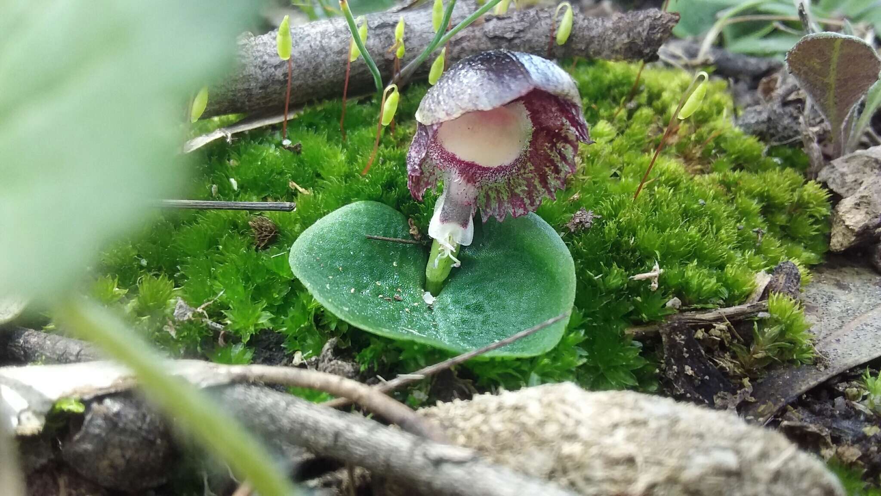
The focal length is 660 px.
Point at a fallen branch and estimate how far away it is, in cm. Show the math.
Pixel: (273, 427)
Opposite edges: (0, 379), (568, 493)
Size in pixels = √((568 - 0)² + (493 - 379)²) = 579 px
Actual size ≈ 3.8 cm
Depth = focal length × actual size / size in pixels = 660 × 3.8 / 579 = 4.3 cm
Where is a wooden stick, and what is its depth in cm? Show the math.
Pixel: (230, 205)
Opposite edges: (159, 203), (295, 206)
Size in pixels = √((295 - 159)² + (206 - 203)²) = 136 px
Actual size ≈ 1.3 cm
Depth = focal length × actual size / size in pixels = 660 × 1.3 / 136 = 6.3 cm
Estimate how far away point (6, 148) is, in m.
0.03
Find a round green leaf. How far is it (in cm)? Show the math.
Pixel: (469, 296)
Opposite edges: (290, 259), (573, 299)
Size in pixels = √((573 - 290)² + (299 - 259)²) = 286 px
Actual size ≈ 2.7 cm
Depth = focal length × actual size / size in pixels = 660 × 2.7 / 286 = 6.2 cm
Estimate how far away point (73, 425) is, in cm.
4.6
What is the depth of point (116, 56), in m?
0.03
